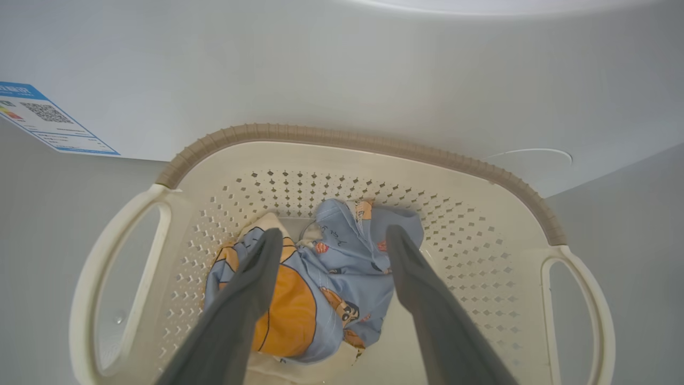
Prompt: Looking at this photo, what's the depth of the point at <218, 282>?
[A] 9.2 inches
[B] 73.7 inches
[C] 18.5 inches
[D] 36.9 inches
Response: [A] 9.2 inches

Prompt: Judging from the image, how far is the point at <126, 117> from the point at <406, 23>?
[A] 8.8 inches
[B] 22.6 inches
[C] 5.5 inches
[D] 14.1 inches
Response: [A] 8.8 inches

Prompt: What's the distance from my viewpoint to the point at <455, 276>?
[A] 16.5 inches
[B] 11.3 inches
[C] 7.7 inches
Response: [B] 11.3 inches

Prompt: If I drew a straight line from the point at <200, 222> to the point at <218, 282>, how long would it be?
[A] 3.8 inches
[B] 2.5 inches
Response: [B] 2.5 inches

